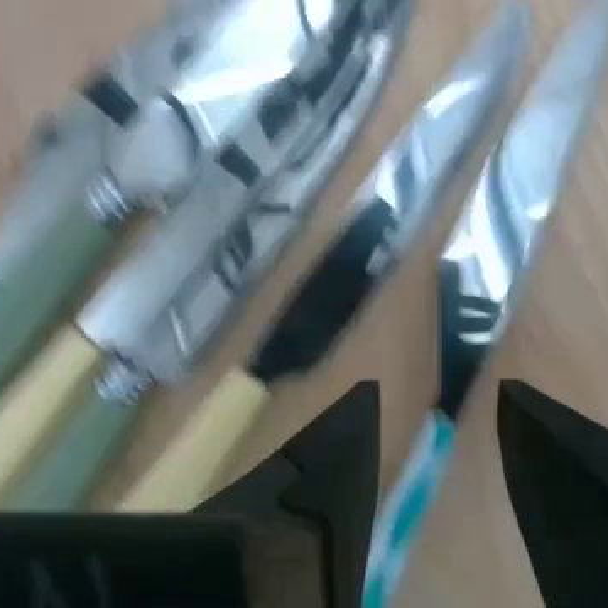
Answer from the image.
In which direction, left or right, would the striped handle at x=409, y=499 need to slide to be horizontally centred in this wrist-camera image?
=> Left.
Does the shiny blade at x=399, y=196 need to be pushed right or left to be horizontally centred in the photo?
=> Left.
To put the shiny blade at the striped handle, which way in the frame must it move? Answer with up or down.
=> Down.
Will the fingertips stop short of the shiny blade if the gripper is pushed forward 50 millimetres?
=> Nope.
